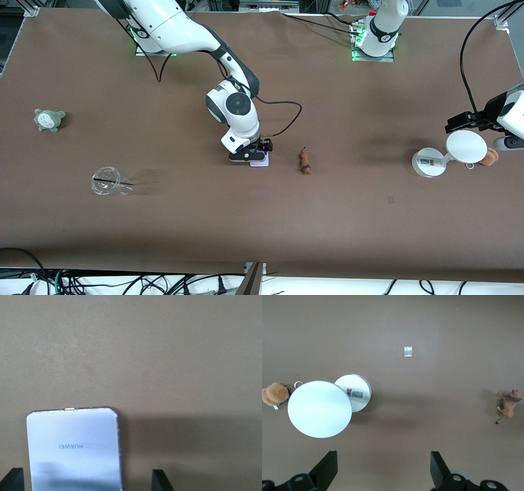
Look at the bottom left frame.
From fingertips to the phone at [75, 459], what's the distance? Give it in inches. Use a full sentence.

Right now, the phone at [75, 459] is 0.8 inches from the gripper tips.

